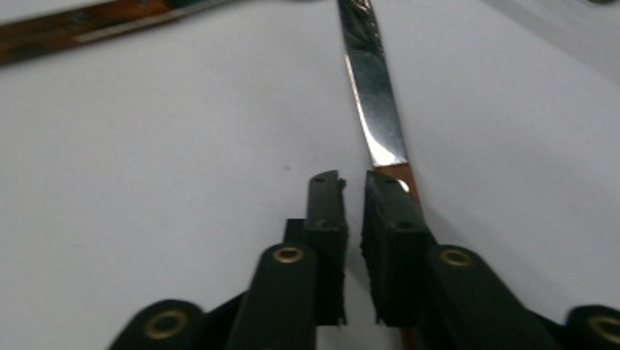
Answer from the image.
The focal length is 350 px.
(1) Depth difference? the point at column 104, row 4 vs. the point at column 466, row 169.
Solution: The point at column 104, row 4 is 2.4cm farther back.
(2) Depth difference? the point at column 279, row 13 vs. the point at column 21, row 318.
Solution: The point at column 279, row 13 is 3.5cm farther back.
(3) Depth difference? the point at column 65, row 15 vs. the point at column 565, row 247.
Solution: The point at column 65, row 15 is 3.3cm farther back.
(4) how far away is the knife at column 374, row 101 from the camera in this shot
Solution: Looks like 13.5cm.
